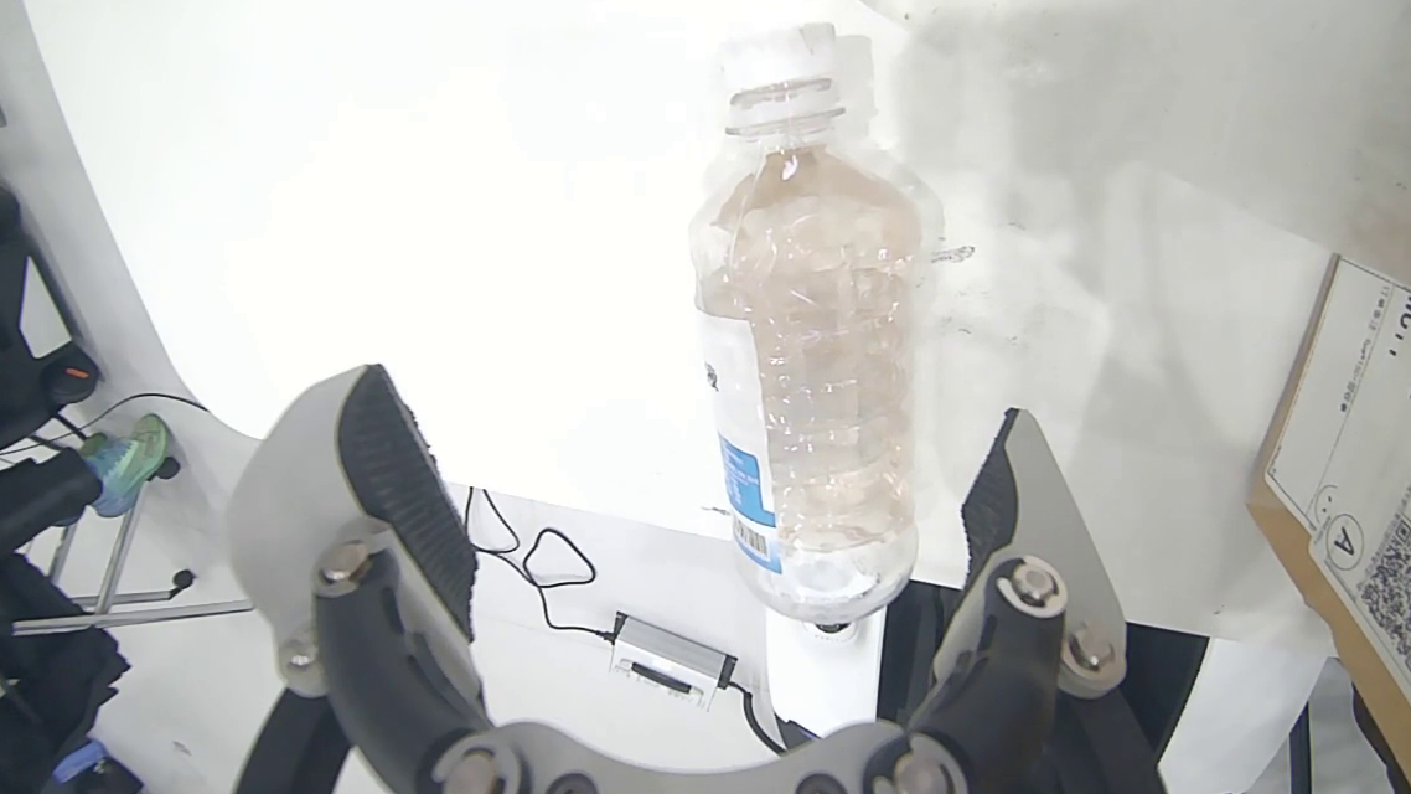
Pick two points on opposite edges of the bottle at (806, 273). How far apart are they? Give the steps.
Real size ≈ 18.8 cm
Edge pixels: (797, 619), (814, 24)
Size in pixels = √((814 - 797)² + (619 - 24)²) = 595 px
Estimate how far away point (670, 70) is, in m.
0.190
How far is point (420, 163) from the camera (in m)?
0.233
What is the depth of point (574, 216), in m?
0.226
